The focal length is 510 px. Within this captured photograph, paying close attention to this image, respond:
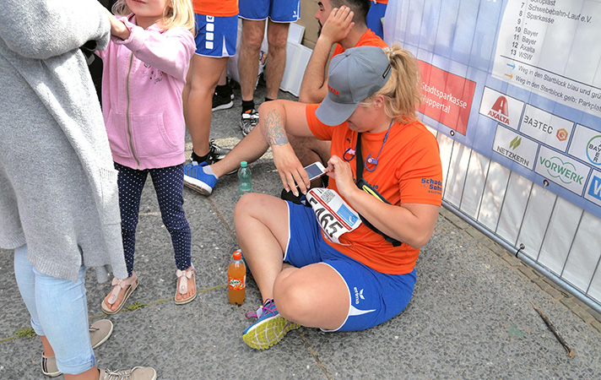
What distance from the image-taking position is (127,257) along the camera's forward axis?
257cm

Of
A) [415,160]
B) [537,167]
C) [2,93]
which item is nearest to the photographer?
[2,93]

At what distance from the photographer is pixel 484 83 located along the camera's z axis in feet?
9.98

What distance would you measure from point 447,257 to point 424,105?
1086mm

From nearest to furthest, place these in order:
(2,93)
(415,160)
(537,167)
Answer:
(2,93), (415,160), (537,167)

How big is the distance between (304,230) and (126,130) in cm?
104

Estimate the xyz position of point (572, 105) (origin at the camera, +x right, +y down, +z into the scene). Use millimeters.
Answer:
(1367, -426, 2578)

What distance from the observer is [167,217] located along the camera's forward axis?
8.41 feet

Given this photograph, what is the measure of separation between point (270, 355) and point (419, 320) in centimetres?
81

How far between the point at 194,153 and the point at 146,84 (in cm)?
169

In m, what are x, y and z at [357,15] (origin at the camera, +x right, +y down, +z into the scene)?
(0.34, -1.05, 3.10)

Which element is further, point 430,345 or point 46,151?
point 430,345

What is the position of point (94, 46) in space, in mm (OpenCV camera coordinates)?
(-625, -437, 1561)

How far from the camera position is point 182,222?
2602 mm

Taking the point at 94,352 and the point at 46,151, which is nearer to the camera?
the point at 46,151

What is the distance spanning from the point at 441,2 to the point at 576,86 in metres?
1.11

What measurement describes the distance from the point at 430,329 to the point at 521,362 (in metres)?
0.44

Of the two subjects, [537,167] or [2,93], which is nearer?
[2,93]

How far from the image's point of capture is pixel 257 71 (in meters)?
4.58

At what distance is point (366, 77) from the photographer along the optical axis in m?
2.14

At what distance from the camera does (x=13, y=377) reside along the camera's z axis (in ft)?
7.34

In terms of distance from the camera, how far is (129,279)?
2.72 metres

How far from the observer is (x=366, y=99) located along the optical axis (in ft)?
7.27
